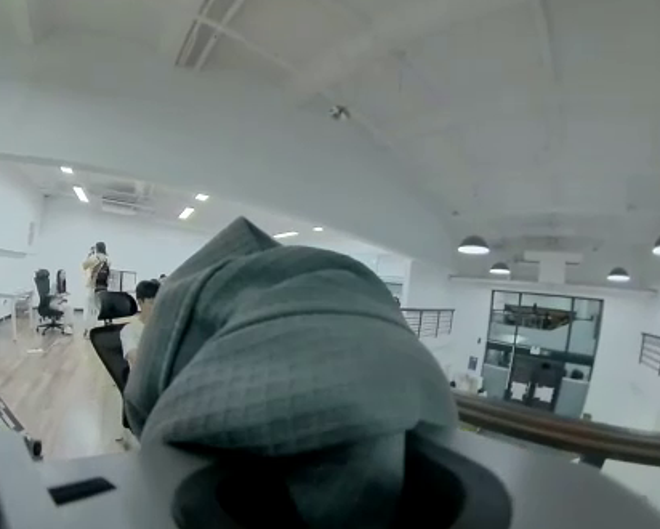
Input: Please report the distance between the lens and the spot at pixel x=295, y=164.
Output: I'd say 3005 millimeters.
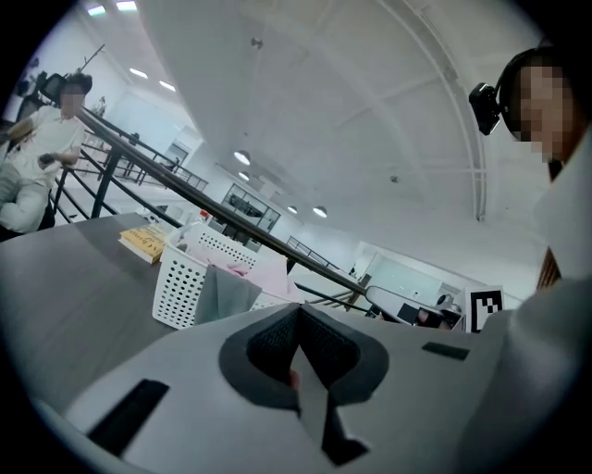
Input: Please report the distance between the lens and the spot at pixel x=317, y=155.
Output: I'd say 3659 millimeters.
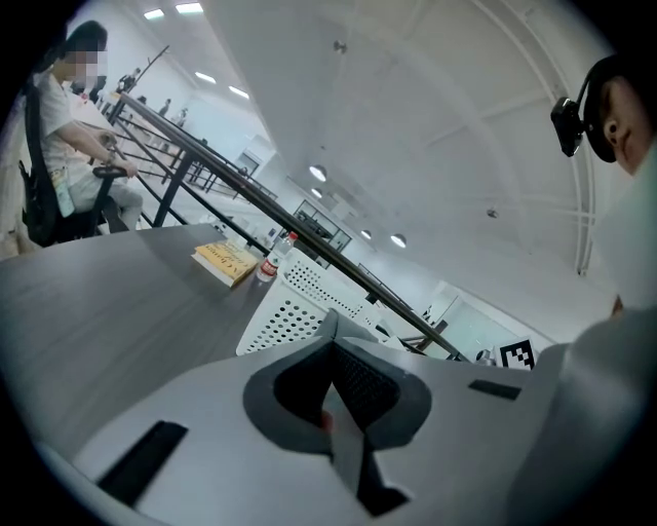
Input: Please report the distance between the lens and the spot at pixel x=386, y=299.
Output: I'd say 951 millimeters.
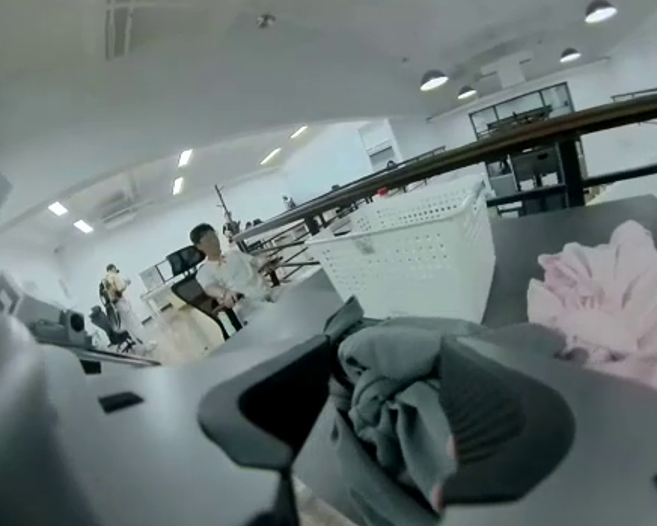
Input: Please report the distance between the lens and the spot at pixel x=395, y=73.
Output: I'd say 3686 millimeters.
